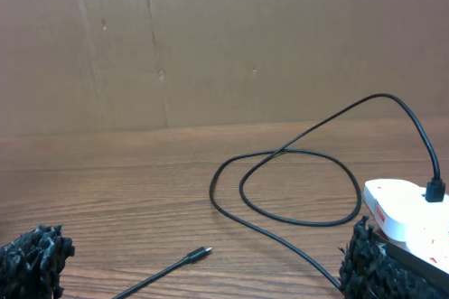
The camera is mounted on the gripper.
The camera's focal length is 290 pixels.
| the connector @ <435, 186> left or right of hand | Right. |
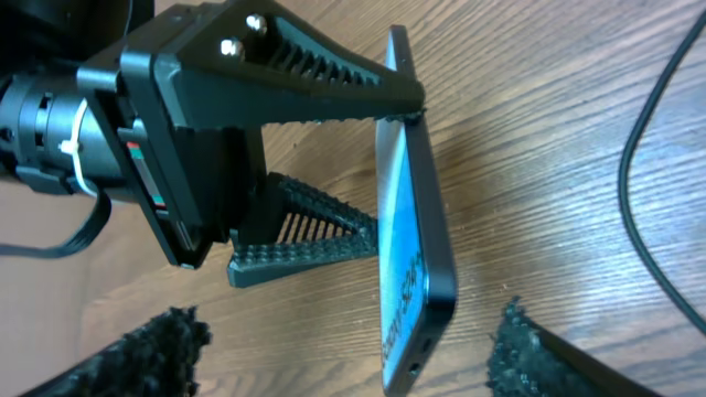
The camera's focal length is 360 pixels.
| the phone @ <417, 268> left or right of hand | Right. |
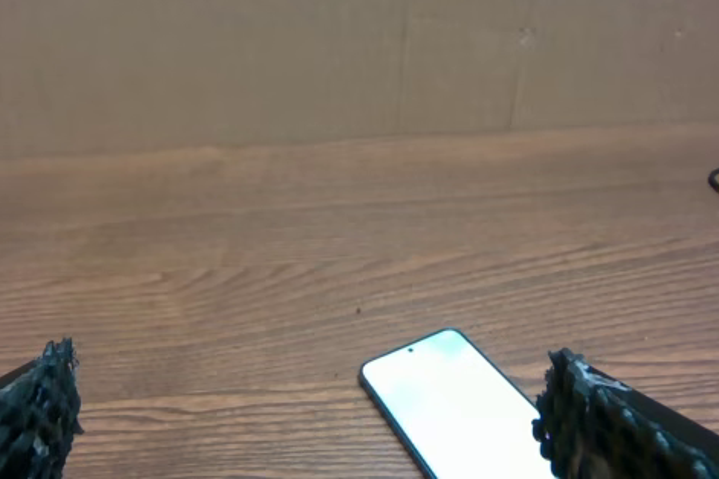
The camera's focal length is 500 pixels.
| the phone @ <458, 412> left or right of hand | Right. |
